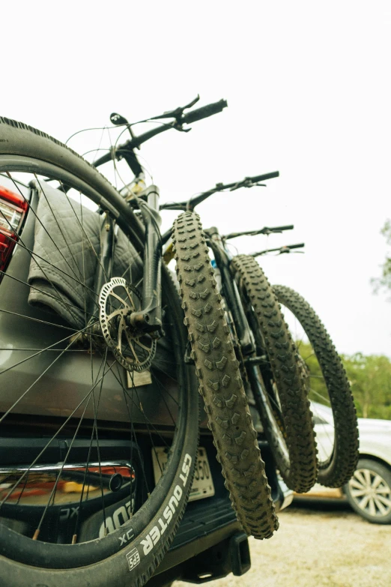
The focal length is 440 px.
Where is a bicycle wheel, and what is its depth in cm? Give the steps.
Position in the image: (220, 381)
Endpoints: (182, 214), (261, 538)
Size in the image = √((261 - 182)² + (538 - 214)²) = 333 px
Real size ≈ 68.0 cm
Depth = focal length · real size / size in the image = 440 · 68.0 / 333 = 89.8 cm
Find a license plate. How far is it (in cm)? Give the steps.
Position in the image: (199, 474)
Endpoints: (152, 453), (213, 486)
Size in the image = √((213 - 152)² + (486 - 453)²) = 69 px
Real size ≈ 18.4 cm
Depth = focal length · real size / size in the image = 440 · 18.4 / 69 = 117.3 cm
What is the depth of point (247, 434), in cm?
88.6
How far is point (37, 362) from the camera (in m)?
0.86
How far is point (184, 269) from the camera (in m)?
1.00
